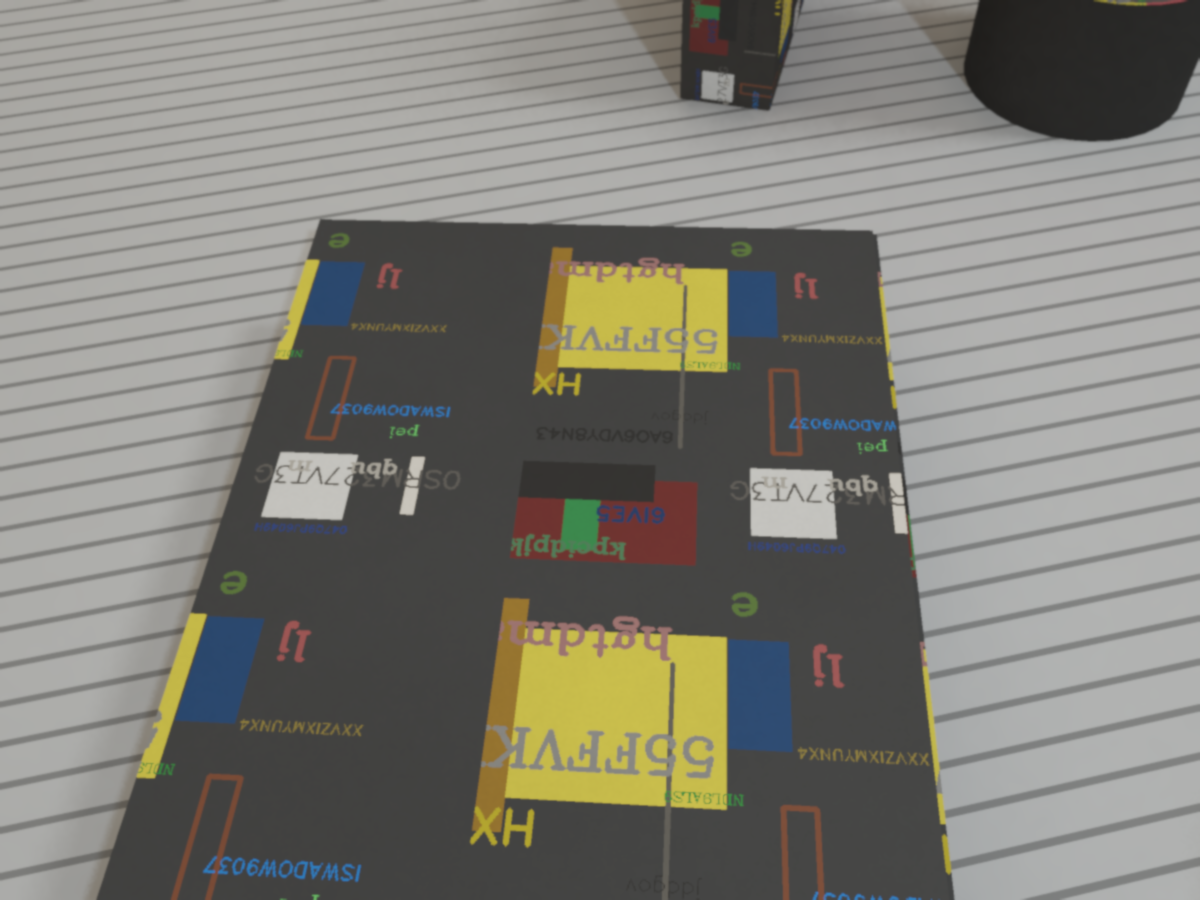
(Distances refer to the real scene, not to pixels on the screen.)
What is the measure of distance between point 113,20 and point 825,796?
0.327 m

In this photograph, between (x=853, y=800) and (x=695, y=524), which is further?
(x=695, y=524)

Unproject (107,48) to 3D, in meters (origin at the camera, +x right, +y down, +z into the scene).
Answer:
(-0.151, -0.123, 0.355)

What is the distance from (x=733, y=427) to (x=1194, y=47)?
0.592 feet

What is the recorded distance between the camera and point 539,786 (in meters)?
0.173

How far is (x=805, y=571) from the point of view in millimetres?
194

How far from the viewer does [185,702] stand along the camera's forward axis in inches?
7.21

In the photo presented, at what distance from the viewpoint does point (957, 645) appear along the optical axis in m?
0.219

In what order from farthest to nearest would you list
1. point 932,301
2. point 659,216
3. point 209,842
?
1. point 659,216
2. point 932,301
3. point 209,842

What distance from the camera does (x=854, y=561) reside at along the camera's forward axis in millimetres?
195

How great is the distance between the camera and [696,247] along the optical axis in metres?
0.245

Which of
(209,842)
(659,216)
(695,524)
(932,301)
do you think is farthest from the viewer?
(659,216)

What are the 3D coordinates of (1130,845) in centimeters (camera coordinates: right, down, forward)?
(8.9, 6.7, 19.5)

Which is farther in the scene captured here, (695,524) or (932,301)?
(932,301)

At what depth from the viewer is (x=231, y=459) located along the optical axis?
25.3 cm

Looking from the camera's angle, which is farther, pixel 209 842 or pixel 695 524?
pixel 695 524

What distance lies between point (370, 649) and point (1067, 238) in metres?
0.202

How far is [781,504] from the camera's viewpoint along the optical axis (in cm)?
20.3

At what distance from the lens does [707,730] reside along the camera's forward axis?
177 millimetres

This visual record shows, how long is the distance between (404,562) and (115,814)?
69 mm

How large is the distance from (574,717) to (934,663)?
3.02 inches

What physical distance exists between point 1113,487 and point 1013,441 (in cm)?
2.2

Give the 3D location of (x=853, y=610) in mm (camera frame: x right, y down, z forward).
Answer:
(41, 26, 189)
